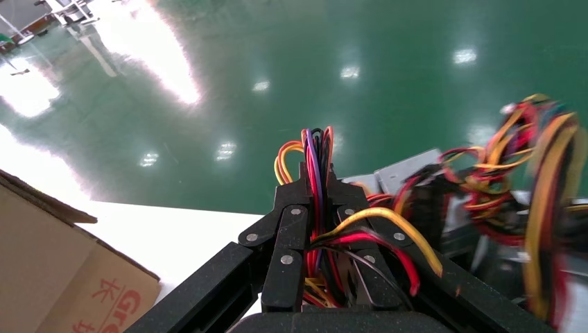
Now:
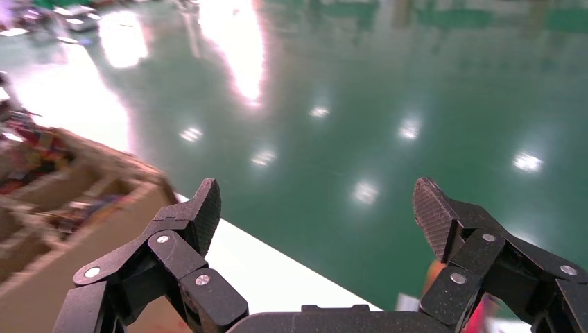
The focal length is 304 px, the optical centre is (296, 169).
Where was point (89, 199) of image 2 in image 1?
out of view
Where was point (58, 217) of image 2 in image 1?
out of view
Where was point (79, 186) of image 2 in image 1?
out of view
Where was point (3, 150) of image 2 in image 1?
out of view
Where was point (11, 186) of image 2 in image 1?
out of view
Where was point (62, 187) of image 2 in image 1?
out of view
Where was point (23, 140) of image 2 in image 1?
out of view
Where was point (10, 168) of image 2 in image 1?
out of view
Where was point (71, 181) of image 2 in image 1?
out of view
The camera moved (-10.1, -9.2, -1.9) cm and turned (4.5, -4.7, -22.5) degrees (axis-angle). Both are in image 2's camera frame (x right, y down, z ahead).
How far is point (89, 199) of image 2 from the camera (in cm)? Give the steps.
Same point in image 1: out of view, so can't triangulate
Depth: about 34.9 cm
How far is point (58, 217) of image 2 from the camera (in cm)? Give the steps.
Same point in image 1: out of view, so can't triangulate
Depth: about 32.5 cm
